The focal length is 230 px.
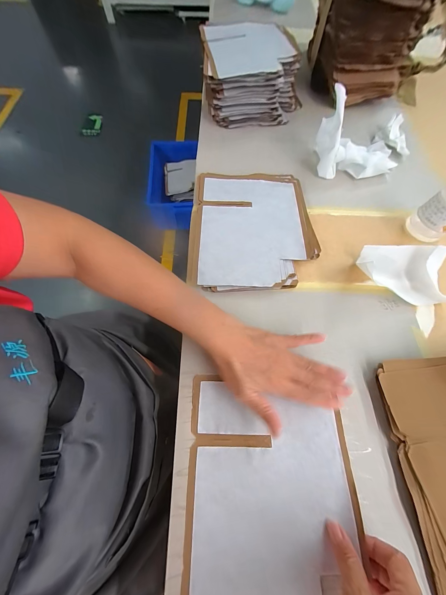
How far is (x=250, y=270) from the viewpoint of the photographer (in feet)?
1.219

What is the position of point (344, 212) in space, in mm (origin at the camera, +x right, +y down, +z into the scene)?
(241, -169, 453)

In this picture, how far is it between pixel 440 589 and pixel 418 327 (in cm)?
29.1

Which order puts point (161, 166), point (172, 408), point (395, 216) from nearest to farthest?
point (172, 408) < point (395, 216) < point (161, 166)

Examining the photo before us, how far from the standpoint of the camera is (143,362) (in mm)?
375

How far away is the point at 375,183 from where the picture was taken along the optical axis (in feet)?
1.596

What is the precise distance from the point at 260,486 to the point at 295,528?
2.03 inches

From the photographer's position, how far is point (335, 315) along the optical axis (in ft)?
1.202

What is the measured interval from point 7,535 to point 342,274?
46.9 cm

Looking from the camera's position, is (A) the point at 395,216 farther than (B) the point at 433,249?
Yes

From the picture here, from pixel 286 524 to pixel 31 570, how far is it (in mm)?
243

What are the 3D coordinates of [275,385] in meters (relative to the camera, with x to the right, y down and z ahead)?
(0.064, 0.107, 0.279)

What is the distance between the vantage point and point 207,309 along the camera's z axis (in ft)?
0.938

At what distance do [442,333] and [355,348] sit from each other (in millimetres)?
144

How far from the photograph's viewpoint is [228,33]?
21.26 inches

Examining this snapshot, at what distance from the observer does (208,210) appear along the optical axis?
42.6 cm

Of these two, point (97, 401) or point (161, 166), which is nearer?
point (97, 401)

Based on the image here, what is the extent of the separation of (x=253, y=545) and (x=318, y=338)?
0.794 feet

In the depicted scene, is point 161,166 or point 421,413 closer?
point 421,413

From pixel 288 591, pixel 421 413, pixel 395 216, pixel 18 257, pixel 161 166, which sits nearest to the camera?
pixel 18 257

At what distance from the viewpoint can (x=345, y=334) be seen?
0.356 m

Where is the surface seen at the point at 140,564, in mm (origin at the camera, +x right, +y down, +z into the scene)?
(-111, 359, 307)

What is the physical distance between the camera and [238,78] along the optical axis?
1.527 feet
